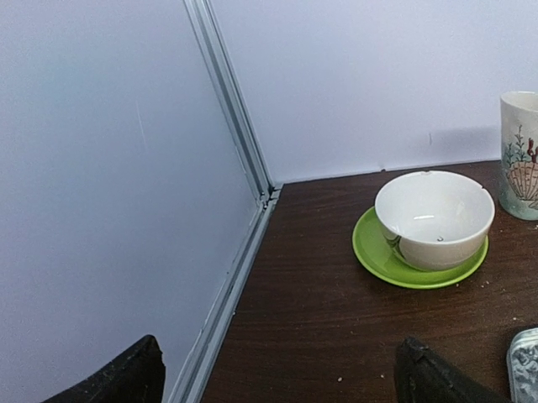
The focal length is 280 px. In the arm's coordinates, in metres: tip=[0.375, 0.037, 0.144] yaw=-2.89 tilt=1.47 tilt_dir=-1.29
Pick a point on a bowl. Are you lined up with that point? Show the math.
Bowl: pixel (433, 219)
Spot straight below the gripper: below the image
Gap right in the image: about 0.148 m
Gap up in the image: about 0.182 m
Image right, in the arm's axes = (cos(yaw), sin(yaw)) = (cos(-2.89), sin(-2.89)) = (-0.969, -0.249)
Image up, in the arm's axes = (-sin(yaw), cos(yaw)) = (0.249, -0.969)
Move = gap right * image right + gap up * image up = 0.148 * (-0.969, -0.249) + 0.182 * (0.249, -0.969) = (-0.098, -0.213) m
New position = tip + move = (0.375, 0.037) + (-0.098, -0.213) = (0.277, -0.176) m
Distance to move = sqrt((-0.098)^2 + (-0.213)^2) = 0.234 m
Lined up (within 0.02 m)? 0.234 >= 0.02, so no
